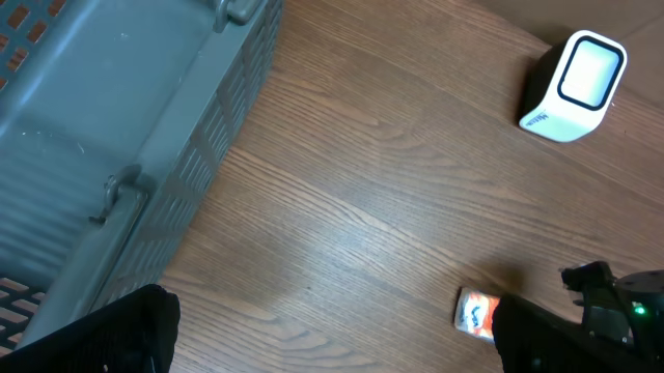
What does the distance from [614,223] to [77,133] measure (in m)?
0.73

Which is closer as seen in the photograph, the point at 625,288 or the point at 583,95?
the point at 625,288

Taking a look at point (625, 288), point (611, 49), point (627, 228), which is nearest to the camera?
point (625, 288)

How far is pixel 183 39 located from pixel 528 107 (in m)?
0.47

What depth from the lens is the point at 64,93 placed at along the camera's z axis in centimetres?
38.9

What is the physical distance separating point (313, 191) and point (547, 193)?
0.34m

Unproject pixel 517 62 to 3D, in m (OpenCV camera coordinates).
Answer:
(0.282, -0.193, 0.514)

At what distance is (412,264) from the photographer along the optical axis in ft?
1.43

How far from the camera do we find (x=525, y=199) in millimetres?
480

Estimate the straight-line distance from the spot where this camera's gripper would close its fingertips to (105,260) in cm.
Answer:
10.5

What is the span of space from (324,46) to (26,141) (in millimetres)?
373

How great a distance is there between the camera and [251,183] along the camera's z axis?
1.376ft

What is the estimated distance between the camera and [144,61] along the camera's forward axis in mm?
408

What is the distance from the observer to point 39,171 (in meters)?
0.37

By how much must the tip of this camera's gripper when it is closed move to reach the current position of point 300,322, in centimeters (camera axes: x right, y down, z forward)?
(-3.9, 12.9, 30.9)

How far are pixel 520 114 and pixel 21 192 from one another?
0.64 m

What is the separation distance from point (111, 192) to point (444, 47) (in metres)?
0.49

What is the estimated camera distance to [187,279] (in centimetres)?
39.1

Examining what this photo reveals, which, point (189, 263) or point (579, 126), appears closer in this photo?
point (189, 263)

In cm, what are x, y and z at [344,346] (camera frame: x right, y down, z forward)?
(1.4, 19.3, 40.8)

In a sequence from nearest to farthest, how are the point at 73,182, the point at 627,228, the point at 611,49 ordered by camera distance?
1. the point at 73,182
2. the point at 611,49
3. the point at 627,228

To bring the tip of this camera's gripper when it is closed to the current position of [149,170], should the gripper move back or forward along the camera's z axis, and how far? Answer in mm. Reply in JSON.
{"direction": "forward", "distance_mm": 81}

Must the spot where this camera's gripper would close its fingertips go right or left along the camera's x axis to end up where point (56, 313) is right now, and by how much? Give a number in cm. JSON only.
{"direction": "left", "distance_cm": 11.3}

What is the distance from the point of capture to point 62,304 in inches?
5.41

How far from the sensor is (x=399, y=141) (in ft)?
1.51

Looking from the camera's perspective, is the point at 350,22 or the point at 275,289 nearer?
the point at 275,289

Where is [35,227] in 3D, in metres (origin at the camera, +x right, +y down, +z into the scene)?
(-0.325, 0.043, 0.363)
